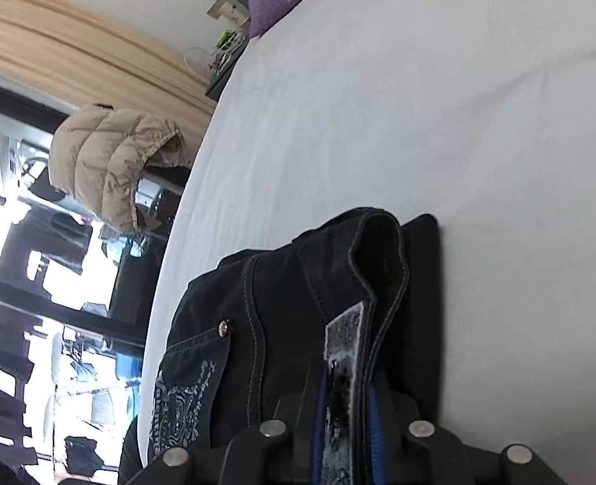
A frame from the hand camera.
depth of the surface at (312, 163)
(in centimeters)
~29.9 centimeters.

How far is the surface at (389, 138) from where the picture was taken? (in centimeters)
~22.6 centimeters.

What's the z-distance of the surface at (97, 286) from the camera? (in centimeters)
~249.6 centimeters.

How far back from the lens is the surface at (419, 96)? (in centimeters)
~21.7 centimeters.

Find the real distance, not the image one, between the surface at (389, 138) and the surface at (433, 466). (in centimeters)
~21.6 centimeters.

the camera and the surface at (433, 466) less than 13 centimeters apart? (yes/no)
Yes.

